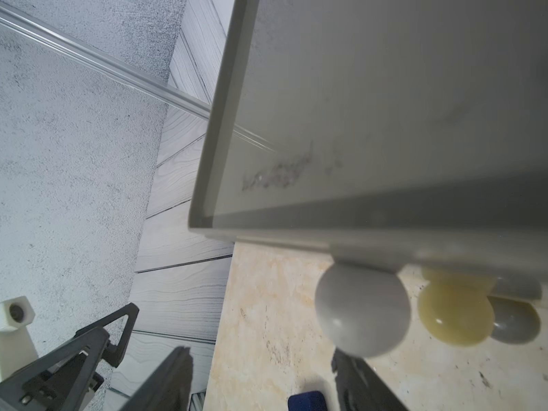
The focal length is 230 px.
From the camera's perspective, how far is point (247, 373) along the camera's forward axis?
421 millimetres

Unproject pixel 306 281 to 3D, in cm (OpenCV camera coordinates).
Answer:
(4.8, 10.9, 34.8)

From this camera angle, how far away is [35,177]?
1.496ft

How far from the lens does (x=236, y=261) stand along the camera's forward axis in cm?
56.7

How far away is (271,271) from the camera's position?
0.430 meters

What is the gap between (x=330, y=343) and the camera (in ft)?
0.937

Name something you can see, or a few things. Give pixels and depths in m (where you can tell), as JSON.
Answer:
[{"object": "white knob", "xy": [361, 309]}, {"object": "grey knob", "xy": [514, 324], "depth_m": 0.138}, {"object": "pale-yellow knob", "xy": [454, 312]}]

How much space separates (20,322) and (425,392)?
38.9 centimetres

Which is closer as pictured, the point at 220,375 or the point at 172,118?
the point at 220,375

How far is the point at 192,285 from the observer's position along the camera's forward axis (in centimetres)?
59.8

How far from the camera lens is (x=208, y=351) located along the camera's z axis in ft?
2.016

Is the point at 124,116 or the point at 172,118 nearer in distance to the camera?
the point at 124,116

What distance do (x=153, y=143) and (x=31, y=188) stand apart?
10.09 inches

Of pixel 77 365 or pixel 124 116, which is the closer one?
pixel 77 365

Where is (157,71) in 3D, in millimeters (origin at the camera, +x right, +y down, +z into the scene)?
(-274, -288, 538)

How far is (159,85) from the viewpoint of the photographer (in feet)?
1.832

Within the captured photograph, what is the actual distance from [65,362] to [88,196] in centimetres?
41.3

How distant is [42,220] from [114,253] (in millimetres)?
148
